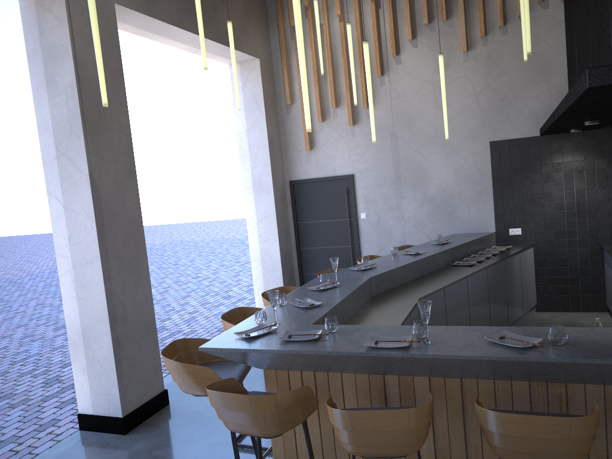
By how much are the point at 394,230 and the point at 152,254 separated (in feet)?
43.1

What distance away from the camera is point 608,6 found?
3319 mm

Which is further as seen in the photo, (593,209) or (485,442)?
(593,209)

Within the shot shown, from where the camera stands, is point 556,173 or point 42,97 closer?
point 42,97

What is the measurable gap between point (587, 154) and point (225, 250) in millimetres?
13186

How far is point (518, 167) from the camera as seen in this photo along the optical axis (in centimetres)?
688

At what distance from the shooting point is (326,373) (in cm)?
316

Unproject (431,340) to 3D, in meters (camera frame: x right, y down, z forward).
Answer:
(0.69, 0.61, 2.92)

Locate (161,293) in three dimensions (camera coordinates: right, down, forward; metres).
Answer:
(-3.11, 1.37, 11.38)

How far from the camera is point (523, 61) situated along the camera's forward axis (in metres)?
6.72

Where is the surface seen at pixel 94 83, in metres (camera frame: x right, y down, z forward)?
(-1.81, -1.25, 4.55)

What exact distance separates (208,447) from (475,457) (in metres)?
2.23

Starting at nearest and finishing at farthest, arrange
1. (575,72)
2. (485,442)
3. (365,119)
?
(485,442)
(575,72)
(365,119)

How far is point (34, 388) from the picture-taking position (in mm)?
6200

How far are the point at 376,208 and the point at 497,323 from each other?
2446mm

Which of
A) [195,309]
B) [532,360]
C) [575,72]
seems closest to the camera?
[532,360]

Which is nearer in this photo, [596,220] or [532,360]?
[532,360]

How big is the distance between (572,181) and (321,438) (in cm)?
510

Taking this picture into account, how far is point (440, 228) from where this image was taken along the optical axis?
290 inches

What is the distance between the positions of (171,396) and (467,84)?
528 cm

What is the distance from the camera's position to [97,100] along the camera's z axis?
4562 mm

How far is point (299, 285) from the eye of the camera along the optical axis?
325 inches

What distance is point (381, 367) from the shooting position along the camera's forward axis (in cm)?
293
